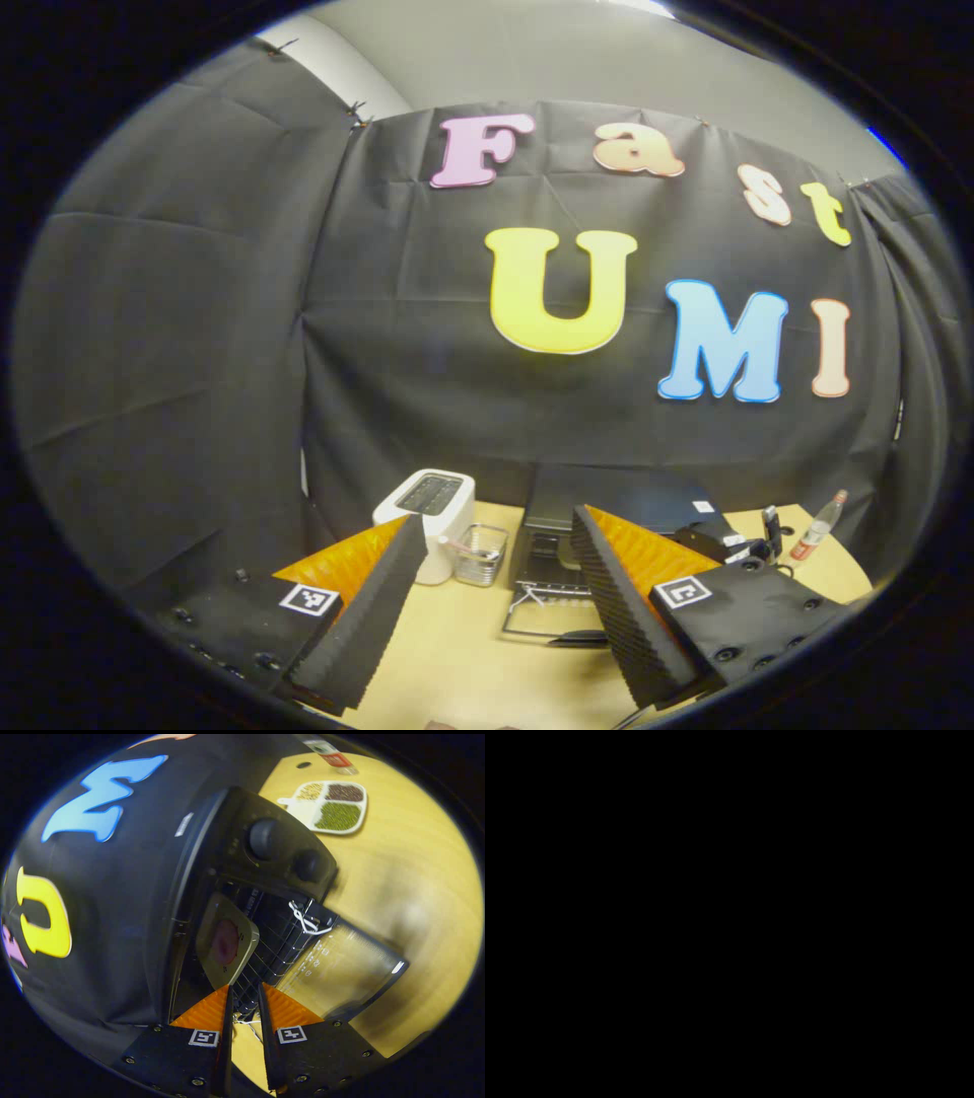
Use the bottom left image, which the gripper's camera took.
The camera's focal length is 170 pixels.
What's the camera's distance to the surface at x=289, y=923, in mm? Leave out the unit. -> 199
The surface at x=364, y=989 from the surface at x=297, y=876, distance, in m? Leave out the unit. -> 0.195
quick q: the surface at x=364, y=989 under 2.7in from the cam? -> Nope
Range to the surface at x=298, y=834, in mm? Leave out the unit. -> 124
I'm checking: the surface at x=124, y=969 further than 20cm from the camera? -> Yep
